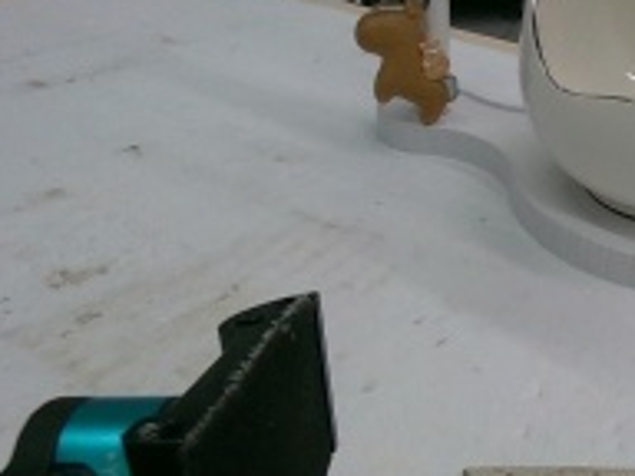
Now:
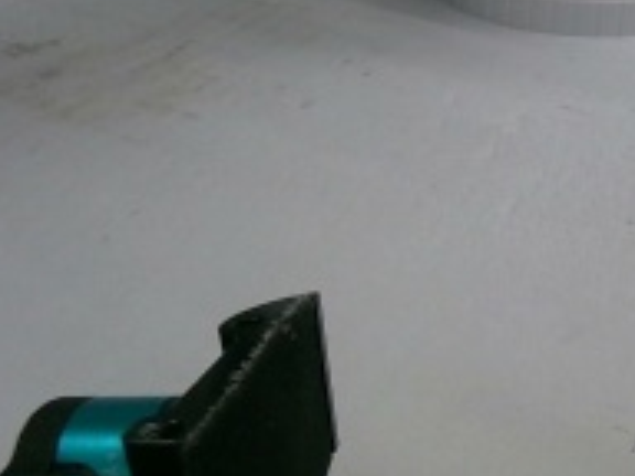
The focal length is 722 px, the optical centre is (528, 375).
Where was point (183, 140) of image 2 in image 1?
hidden
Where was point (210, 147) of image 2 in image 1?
hidden
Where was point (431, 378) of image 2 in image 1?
out of view
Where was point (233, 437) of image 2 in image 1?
on the gripper
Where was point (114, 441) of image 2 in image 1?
on the gripper
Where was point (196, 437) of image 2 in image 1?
on the gripper
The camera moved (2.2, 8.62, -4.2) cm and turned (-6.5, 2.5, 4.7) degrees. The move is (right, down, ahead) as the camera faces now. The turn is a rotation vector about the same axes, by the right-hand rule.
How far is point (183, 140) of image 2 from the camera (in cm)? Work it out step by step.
Same point in image 1: hidden, so can't triangulate
Depth ≈ 25.7 cm
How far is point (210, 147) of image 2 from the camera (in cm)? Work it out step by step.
Same point in image 1: hidden, so can't triangulate
Depth ≈ 25.4 cm
